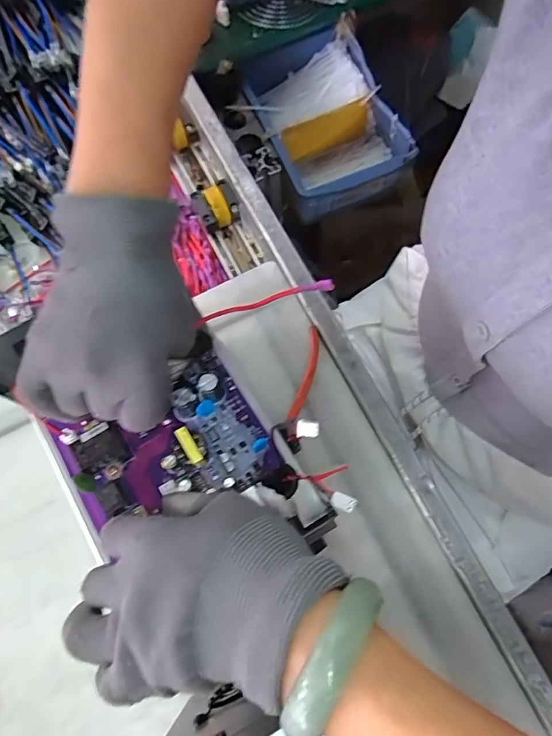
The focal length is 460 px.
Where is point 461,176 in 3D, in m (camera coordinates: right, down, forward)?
(0.098, -0.101, 0.250)

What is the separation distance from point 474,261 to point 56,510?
428mm

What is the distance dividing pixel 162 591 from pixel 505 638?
332 millimetres

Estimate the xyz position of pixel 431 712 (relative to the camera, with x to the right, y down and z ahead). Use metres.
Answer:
(0.057, 0.126, 0.160)

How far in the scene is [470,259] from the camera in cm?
25.3

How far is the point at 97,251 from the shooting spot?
0.818ft

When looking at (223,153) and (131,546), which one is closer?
(131,546)

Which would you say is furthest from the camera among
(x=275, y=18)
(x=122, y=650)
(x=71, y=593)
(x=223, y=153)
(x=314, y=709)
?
(x=275, y=18)

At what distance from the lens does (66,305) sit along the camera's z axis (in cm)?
24.9

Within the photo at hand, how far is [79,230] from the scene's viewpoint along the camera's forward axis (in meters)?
0.249

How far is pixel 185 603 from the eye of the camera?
196 millimetres

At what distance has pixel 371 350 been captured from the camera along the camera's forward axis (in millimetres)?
586

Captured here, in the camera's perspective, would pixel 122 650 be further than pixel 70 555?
No

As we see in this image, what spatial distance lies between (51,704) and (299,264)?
487 millimetres

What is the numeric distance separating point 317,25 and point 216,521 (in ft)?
2.234

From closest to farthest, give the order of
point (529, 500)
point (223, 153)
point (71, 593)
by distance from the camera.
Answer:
point (71, 593)
point (529, 500)
point (223, 153)

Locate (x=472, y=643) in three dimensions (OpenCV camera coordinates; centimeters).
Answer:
(17.5, 24.6, 39.5)

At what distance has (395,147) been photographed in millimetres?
632

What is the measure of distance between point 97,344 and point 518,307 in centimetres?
21.6

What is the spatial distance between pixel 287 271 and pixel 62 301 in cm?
29.8

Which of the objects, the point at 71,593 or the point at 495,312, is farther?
the point at 71,593

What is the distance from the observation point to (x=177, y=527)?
222mm

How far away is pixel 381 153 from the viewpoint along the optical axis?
0.658 meters
